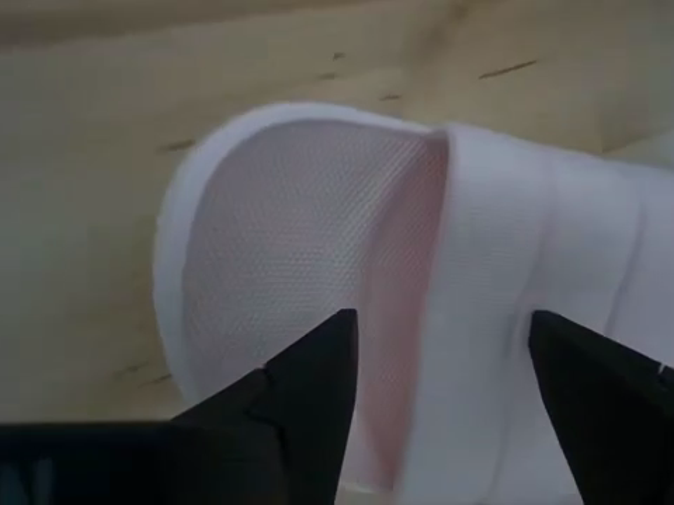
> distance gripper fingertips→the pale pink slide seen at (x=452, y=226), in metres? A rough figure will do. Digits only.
0.03
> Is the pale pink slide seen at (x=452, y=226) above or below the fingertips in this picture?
above
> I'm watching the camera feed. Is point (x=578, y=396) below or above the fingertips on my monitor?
below
